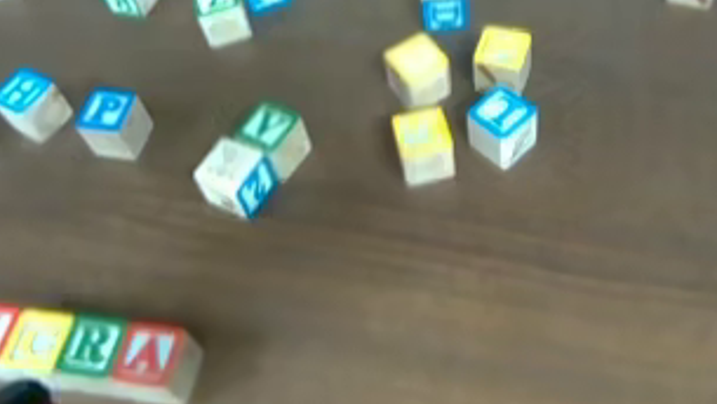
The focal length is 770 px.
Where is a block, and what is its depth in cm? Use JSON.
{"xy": [31, 104], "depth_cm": 48.1}
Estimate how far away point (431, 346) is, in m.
0.397
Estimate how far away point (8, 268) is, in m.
0.443
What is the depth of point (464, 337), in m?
0.399
